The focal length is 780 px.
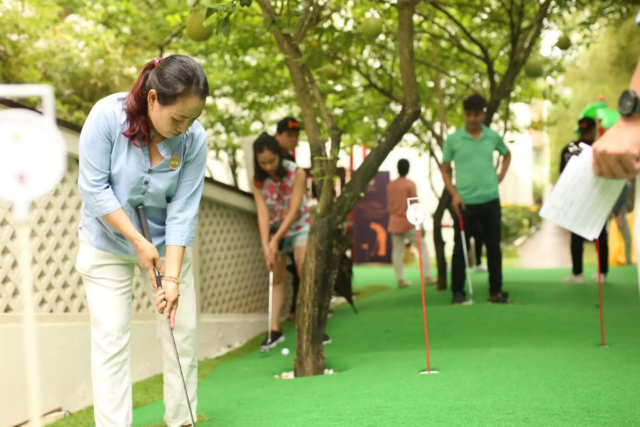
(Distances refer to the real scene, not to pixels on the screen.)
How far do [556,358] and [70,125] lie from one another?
125 inches

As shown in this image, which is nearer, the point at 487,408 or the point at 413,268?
the point at 487,408

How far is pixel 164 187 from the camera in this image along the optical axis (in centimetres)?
304

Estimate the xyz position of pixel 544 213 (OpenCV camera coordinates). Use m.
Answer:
(0.56, 0.00, 1.95)

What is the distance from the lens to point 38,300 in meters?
4.49

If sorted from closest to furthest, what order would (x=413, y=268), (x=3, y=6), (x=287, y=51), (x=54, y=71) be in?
1. (x=287, y=51)
2. (x=3, y=6)
3. (x=54, y=71)
4. (x=413, y=268)

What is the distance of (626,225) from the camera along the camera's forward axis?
10717mm

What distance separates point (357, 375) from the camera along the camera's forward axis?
440 centimetres

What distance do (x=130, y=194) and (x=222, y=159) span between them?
9.19 metres

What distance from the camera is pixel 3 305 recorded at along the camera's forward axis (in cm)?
408

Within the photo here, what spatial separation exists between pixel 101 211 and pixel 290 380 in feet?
6.84

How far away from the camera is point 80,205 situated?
16.1 feet

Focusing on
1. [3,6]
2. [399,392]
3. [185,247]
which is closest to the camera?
[185,247]

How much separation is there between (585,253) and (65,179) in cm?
1329

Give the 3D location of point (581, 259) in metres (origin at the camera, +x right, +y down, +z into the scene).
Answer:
(2.83, 0.50, 8.50)

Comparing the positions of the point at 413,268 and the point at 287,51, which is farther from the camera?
the point at 413,268

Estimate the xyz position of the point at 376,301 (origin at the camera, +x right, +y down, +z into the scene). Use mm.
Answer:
(621, 966, 8578)

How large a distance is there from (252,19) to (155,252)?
4.83m

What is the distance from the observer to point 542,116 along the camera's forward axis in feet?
44.2

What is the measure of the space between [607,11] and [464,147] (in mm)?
2517

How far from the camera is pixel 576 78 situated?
1739 cm

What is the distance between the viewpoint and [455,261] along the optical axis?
23.6 feet
